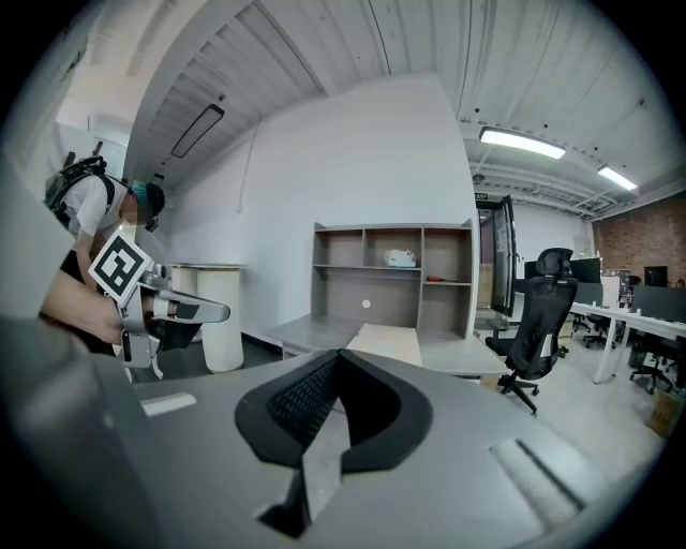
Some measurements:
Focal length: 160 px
- Is it more than 3000 millimeters from the camera to the surface at 241,310? True or false?
= false
- Is it more than 300 millimeters from the camera to the folder at pixel 386,344? True or false?
= true
- Is it more than 800 millimeters from the camera to the surface at 245,362? True or false?
= true
- Is it more than 500 millimeters from the camera to the surface at 299,236? True or false?
= true
- Is it more than 420 millimeters from the camera to the surface at 334,172? True or false?
= true
- Is it more than 2000 millimeters from the camera to the surface at 364,285? True or false?
= false
